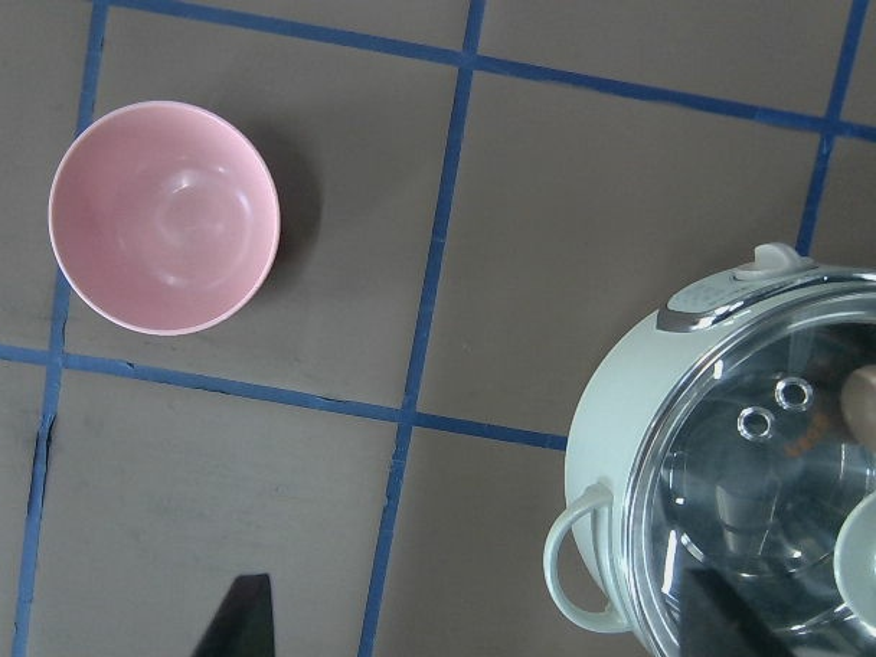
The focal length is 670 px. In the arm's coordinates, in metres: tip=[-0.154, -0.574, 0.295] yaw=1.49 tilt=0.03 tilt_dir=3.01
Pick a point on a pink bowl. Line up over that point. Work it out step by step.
Pink bowl: pixel (166, 215)
Spot straight below the gripper: (436, 400)
Gap right in the image: about -0.176 m
Gap up in the image: about 0.123 m
Image right, in the arm's axes = (cos(yaw), sin(yaw)) = (cos(1.49), sin(1.49)) = (0.081, 0.997)
Image up, in the arm's axes = (-sin(yaw), cos(yaw)) = (-0.997, 0.081)
Move = gap right * image right + gap up * image up = -0.176 * (0.081, 0.997) + 0.123 * (-0.997, 0.081) = (-0.137, -0.166) m
New position = tip + move = (-0.154, -0.574) + (-0.137, -0.166) = (-0.291, -0.740) m
Length of the move = sqrt((-0.137)^2 + (-0.166)^2) = 0.215 m
Lined up to begin with (within 0.02 m)? 0.215 >= 0.02, so no
